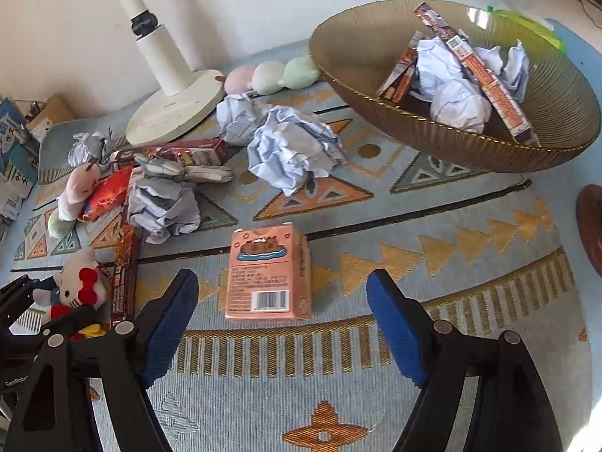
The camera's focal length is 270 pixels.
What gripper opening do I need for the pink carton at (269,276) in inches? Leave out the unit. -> 1.9
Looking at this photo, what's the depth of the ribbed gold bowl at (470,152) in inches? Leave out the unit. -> 4.2
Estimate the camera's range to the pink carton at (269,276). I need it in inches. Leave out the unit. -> 5.4
